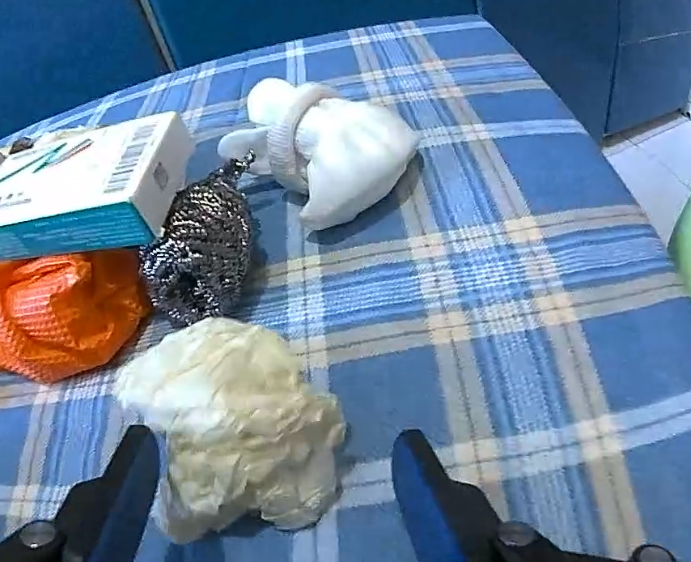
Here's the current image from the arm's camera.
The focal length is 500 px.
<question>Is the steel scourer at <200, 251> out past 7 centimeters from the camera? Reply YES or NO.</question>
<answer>YES</answer>
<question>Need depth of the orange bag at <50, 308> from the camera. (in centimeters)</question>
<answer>14.9</answer>
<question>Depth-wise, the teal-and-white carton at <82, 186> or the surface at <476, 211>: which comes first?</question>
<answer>teal-and-white carton at <82, 186></answer>
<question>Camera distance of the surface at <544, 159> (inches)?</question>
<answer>8.3</answer>
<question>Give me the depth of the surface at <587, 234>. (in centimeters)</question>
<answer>17.9</answer>
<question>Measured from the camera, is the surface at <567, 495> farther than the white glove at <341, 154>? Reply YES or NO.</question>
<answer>NO</answer>
